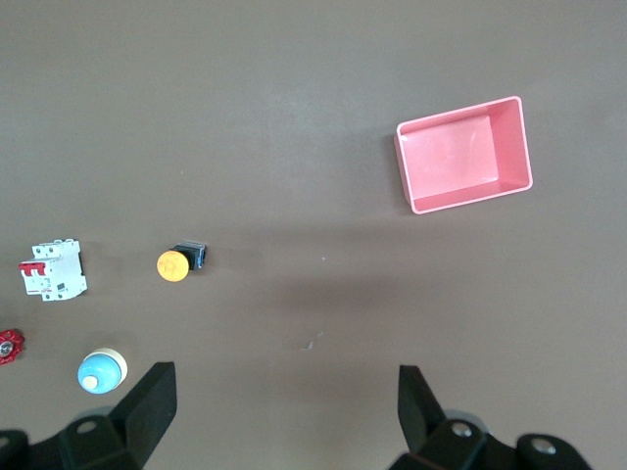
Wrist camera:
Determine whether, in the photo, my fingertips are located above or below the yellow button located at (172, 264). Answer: Below
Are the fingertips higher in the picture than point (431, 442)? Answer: Yes
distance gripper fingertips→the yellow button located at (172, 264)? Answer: About 346 mm
